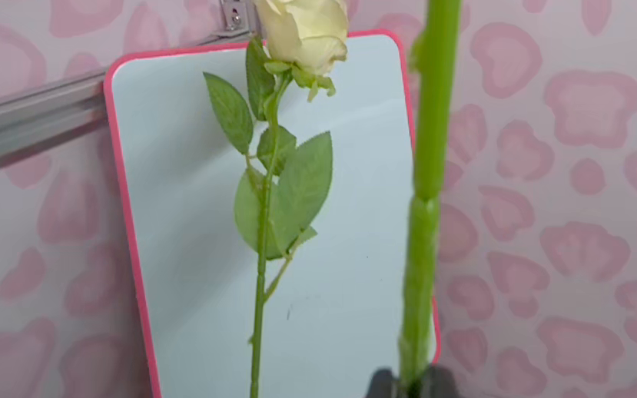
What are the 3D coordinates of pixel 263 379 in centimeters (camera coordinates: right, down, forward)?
(-4.1, 14.4, 50.4)

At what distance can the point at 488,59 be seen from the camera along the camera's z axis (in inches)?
19.08

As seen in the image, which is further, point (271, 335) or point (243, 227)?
point (271, 335)

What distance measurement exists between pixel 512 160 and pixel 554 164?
43 millimetres

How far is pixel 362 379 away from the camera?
537 mm

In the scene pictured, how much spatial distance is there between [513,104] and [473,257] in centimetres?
18.4

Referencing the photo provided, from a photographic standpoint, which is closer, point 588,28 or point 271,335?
point 588,28

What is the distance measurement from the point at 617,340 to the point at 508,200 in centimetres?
18.3

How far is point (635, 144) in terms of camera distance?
441 millimetres

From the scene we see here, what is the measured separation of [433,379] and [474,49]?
1.480 ft

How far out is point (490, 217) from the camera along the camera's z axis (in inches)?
22.05

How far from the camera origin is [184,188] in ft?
1.528

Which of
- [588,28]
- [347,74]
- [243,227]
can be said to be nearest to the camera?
[243,227]

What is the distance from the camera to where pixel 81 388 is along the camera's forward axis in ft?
1.690

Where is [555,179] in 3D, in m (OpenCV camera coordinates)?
(0.243, -0.017, 0.499)

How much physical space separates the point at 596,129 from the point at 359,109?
23.3 cm

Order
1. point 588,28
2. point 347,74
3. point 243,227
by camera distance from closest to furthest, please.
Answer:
point 243,227
point 588,28
point 347,74

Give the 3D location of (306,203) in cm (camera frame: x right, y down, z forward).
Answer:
(-0.5, 0.1, 34.9)

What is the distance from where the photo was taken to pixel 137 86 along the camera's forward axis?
44.5cm

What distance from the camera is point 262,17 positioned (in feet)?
1.072

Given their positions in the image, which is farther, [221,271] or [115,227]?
[115,227]

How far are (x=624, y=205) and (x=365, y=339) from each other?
283 millimetres

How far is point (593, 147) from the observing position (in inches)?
18.29
